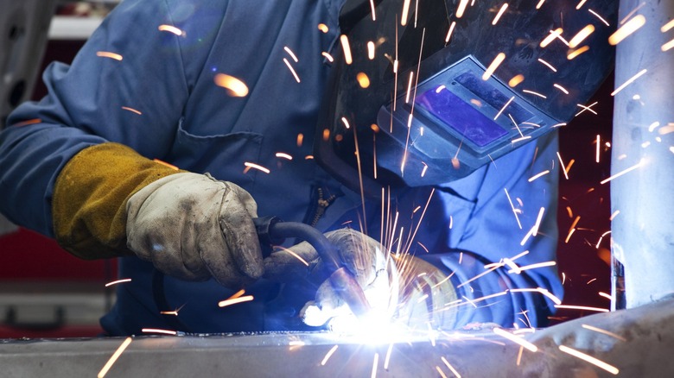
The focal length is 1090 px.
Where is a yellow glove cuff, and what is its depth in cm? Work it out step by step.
Location: (98, 198)
Opposite edges: (67, 250), (130, 148)
Size in the image = sqrt((130 - 67)^2 + (250 - 148)^2) = 120 px
Physical size: about 14.6 cm
Depth = focal length * physical size / size in the image = 1090 * 14.6 / 120 = 132.6 cm
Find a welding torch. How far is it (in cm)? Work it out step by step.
Location: (324, 251)
Opposite edges: (262, 217), (369, 305)
Size in the image = sqrt((369 - 262)^2 + (305 - 217)^2) = 139 px
Physical size: about 15.1 cm
Depth = focal length * physical size / size in the image = 1090 * 15.1 / 139 = 118.4 cm
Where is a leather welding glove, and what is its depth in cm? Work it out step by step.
Location: (155, 216)
Opposite edges: (55, 185), (259, 248)
Size in the image = sqrt((259 - 55)^2 + (248 - 185)^2) = 214 px
Physical size: about 24.7 cm
Depth = focal length * physical size / size in the image = 1090 * 24.7 / 214 = 125.8 cm
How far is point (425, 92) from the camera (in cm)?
125.3
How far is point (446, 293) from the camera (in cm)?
151.3
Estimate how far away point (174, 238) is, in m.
1.225
